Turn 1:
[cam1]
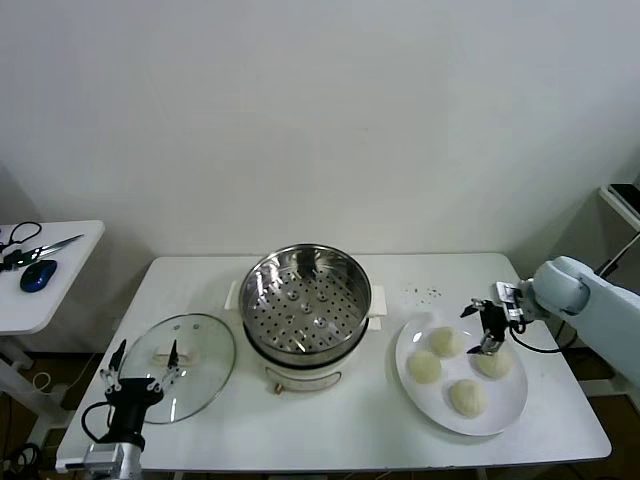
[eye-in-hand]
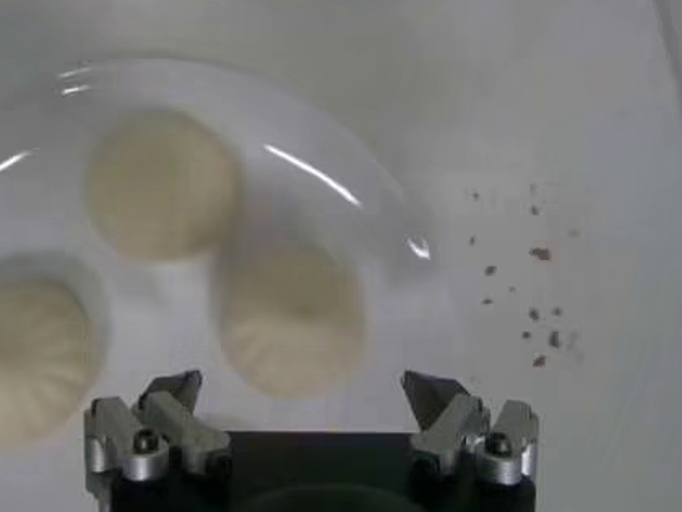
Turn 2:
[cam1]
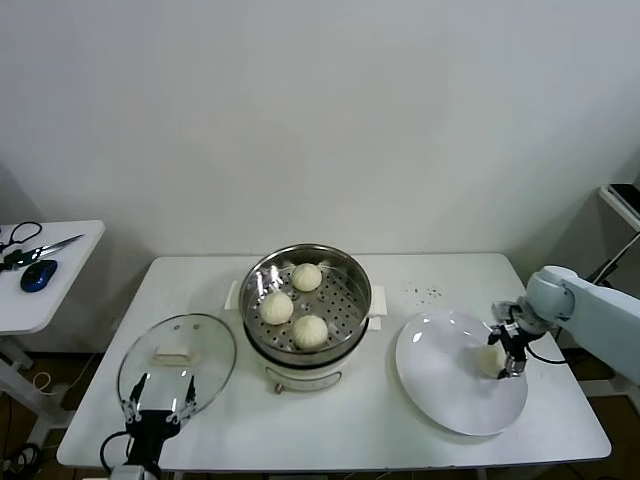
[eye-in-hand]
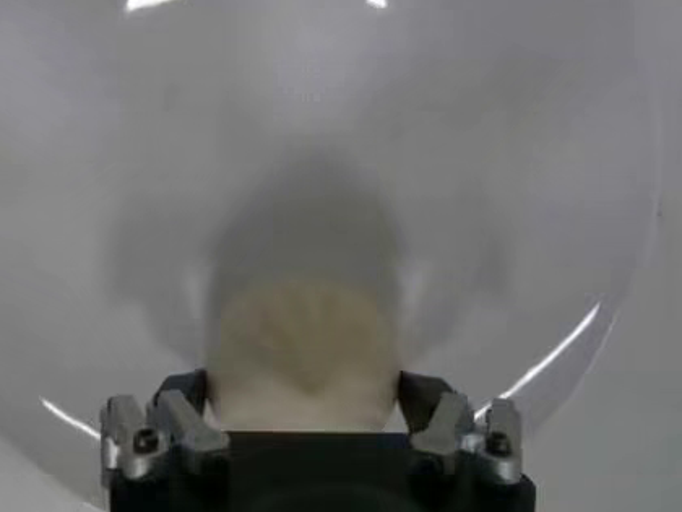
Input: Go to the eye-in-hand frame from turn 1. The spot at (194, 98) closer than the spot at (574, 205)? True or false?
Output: True.
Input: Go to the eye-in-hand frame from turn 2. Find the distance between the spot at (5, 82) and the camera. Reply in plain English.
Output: 210 millimetres from the camera.
